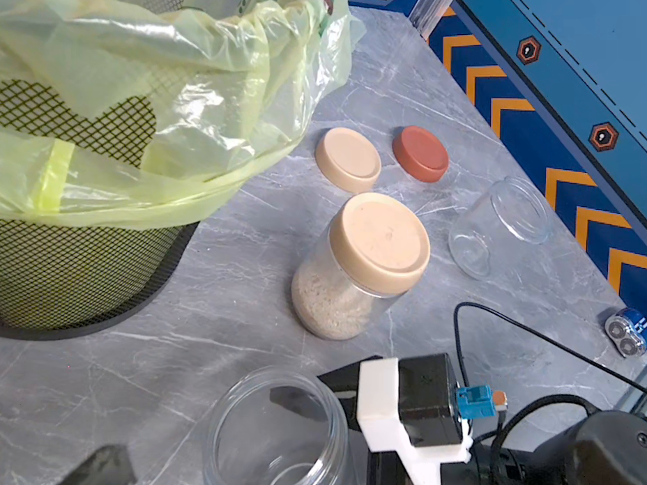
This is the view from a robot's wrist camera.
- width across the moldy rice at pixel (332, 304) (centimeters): 7
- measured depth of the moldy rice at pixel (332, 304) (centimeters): 38
